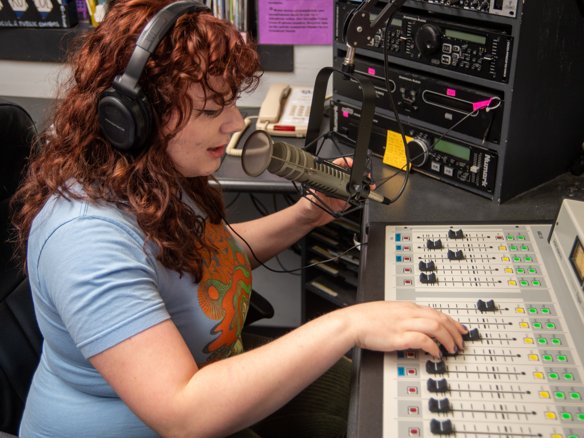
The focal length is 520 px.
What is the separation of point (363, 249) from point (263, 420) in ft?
1.36

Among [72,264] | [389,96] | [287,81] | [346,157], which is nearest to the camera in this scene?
[72,264]

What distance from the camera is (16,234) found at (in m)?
0.94

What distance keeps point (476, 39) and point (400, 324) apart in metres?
0.60

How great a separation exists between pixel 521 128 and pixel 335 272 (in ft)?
2.29

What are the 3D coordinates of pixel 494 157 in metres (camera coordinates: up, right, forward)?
(0.13, 0.41, 1.05)

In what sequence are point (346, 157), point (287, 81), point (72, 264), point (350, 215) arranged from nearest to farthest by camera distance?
point (72, 264)
point (346, 157)
point (350, 215)
point (287, 81)

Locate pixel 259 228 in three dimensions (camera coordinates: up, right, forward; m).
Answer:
(-0.02, -0.07, 1.17)

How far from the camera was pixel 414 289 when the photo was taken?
830 millimetres

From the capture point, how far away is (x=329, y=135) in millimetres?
957

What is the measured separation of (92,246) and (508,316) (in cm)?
59

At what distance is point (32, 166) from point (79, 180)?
5.9 inches

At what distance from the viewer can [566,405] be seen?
0.62m

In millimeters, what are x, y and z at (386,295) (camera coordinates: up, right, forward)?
(-123, 153, 829)

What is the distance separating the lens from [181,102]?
0.72 m

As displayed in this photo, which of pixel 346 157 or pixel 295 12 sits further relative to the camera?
pixel 295 12

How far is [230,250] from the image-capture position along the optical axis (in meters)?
0.98

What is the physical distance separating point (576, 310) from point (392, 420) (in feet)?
1.10

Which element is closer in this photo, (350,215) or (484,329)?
(484,329)

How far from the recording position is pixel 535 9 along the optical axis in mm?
924

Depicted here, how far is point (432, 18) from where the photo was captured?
106 cm

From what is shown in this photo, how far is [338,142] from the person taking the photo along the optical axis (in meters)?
1.39

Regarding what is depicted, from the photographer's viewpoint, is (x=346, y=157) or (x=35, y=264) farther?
(x=346, y=157)
